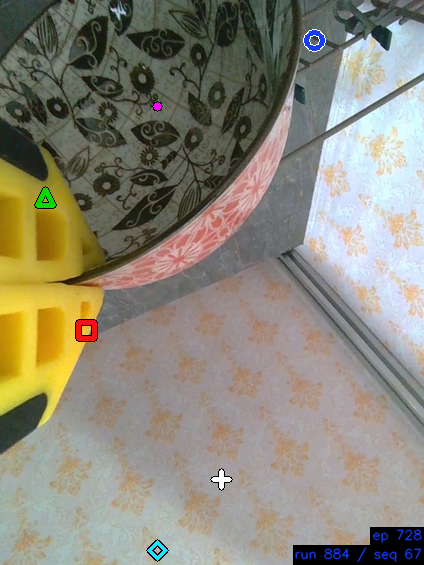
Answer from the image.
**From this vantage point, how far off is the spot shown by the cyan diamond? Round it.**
The camera's distance to the spot shown by the cyan diamond comes out to 0.42 m.

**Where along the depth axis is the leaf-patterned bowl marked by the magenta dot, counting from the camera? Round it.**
The range from the camera to the leaf-patterned bowl marked by the magenta dot is 0.14 m.

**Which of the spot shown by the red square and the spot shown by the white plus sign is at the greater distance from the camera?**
Depth comparison of the spot shown by the red square and the spot shown by the white plus sign: the farther is the spot shown by the white plus sign.

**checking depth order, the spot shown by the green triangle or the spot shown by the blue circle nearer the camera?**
Measured from the camera, the closer of the spot shown by the green triangle and the spot shown by the blue circle is the spot shown by the green triangle.

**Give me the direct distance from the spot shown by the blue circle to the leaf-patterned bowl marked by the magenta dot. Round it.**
The spot shown by the blue circle and the leaf-patterned bowl marked by the magenta dot sit about 0.32 m from each other.

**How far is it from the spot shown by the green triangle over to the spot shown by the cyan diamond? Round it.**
Between the spot shown by the green triangle and the spot shown by the cyan diamond, the distance is 0.50 m.

